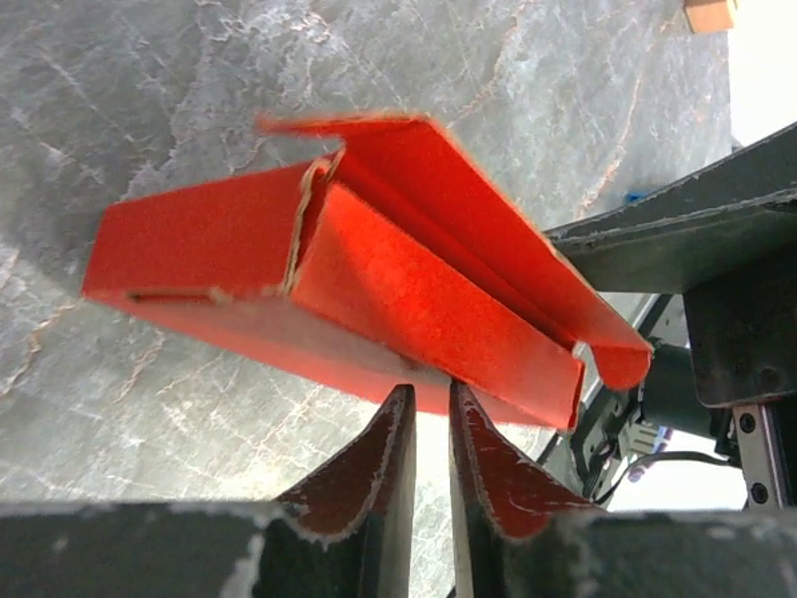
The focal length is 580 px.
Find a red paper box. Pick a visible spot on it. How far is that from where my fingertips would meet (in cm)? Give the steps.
Where the fingertips would meet: pixel (430, 394), depth ≈ 14.9 cm
Red paper box: pixel (355, 266), depth ≈ 10.6 cm
Forward = object depth − fingertip depth = 10.6 − 14.9 = -4.3 cm
Right of the fingertips ≈ -1.3 cm
Down from the fingertips ≈ -2.9 cm
Distance = √(forward² + right² + down²) = √((-4.3)² + (-1.3)² + (-2.9)²) = 5.3 cm
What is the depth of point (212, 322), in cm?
13.6
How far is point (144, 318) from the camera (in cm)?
16.0
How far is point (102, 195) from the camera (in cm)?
14.8
